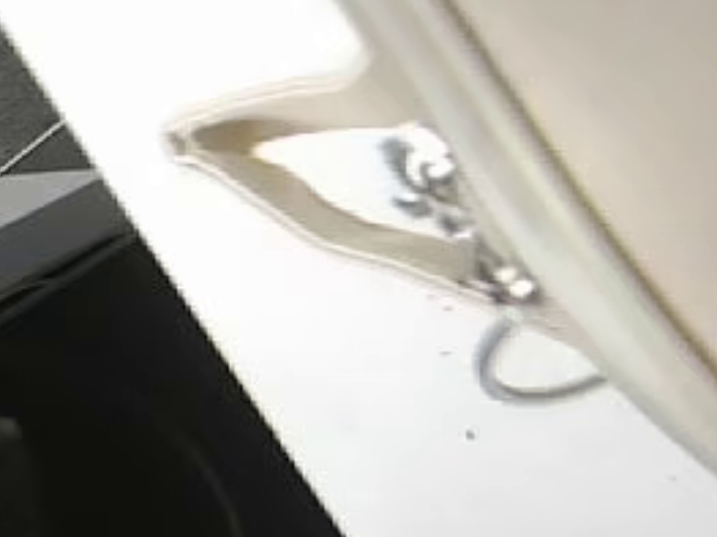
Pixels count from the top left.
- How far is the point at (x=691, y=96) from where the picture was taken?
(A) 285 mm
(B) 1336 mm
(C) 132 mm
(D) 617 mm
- (C)
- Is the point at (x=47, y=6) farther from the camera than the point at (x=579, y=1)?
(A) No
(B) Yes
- (B)
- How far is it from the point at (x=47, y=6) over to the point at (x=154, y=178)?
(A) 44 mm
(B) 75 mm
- (A)
